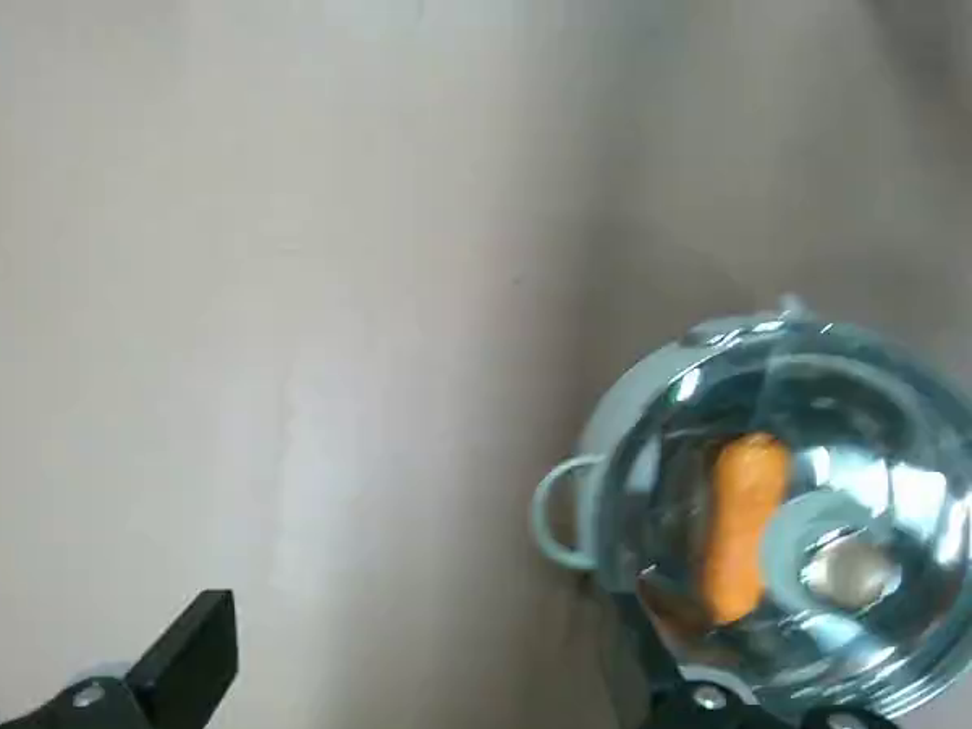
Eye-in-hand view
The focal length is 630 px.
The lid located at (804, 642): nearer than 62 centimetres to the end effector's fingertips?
yes
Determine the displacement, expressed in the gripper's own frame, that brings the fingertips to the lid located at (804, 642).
right by 23.9 centimetres, down by 14.8 centimetres, forward by 25.2 centimetres
